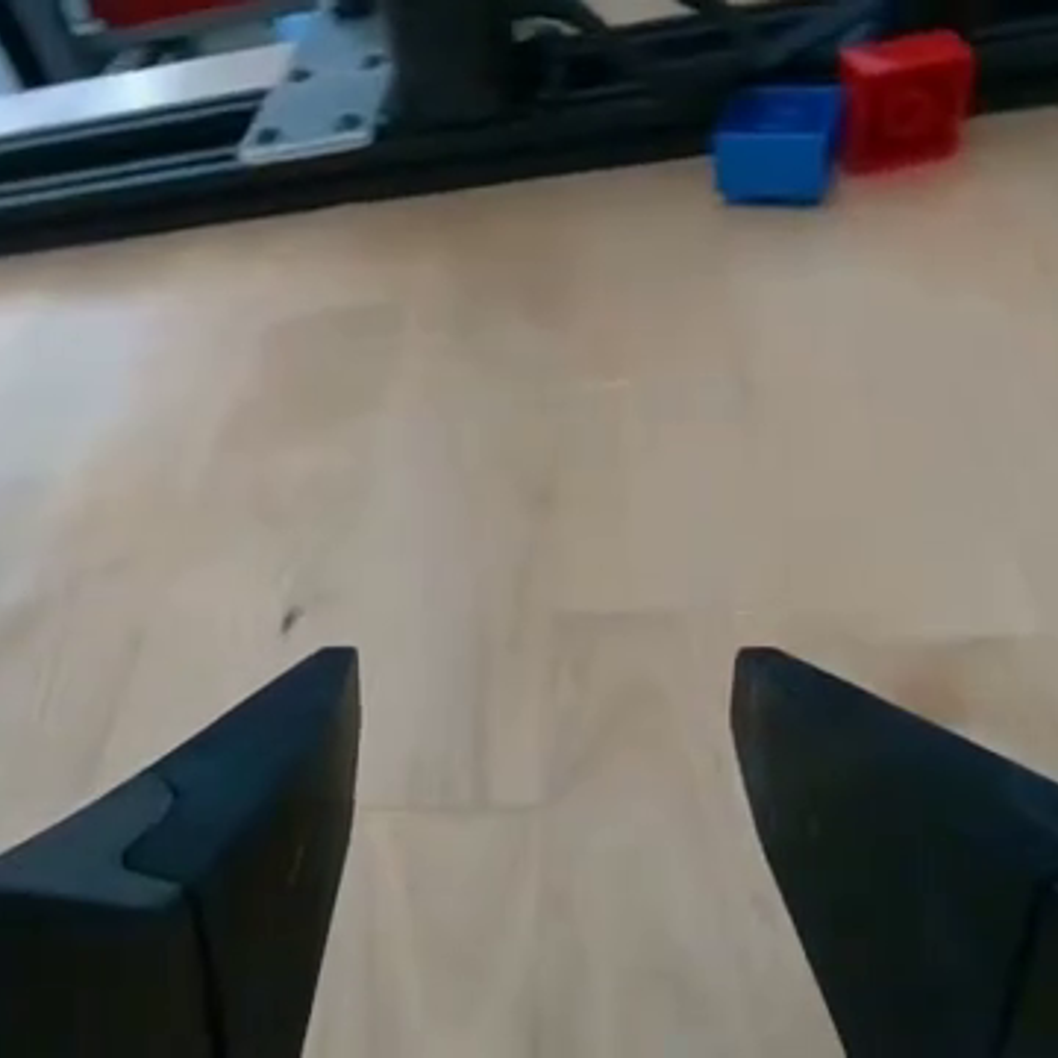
Prompt: Would the small blue cube @ (777, 133) have to shift to the right or to the left to be centred horizontally in the shot?
Response: left

Prompt: Do you think the small blue cube @ (777, 133) is too wide for the gripper fingers if they open to 0.8 in?
Response: yep

Prompt: hey, quick one: which side does the red cube @ (912, 72) need to scoot toward to be centred horizontally in the picture?
Response: left

